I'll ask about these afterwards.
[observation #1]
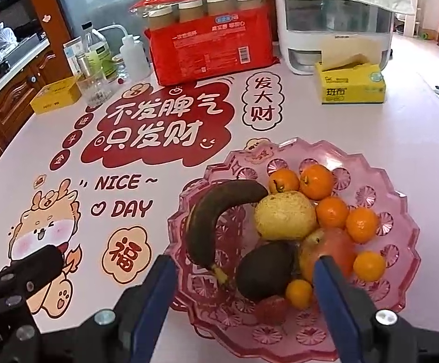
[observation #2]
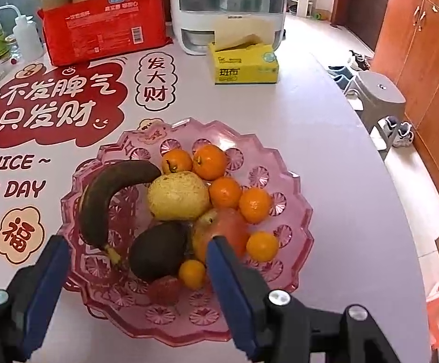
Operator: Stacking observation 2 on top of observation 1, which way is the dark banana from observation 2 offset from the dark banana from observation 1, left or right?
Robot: left
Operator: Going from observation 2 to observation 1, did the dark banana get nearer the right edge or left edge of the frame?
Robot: right edge
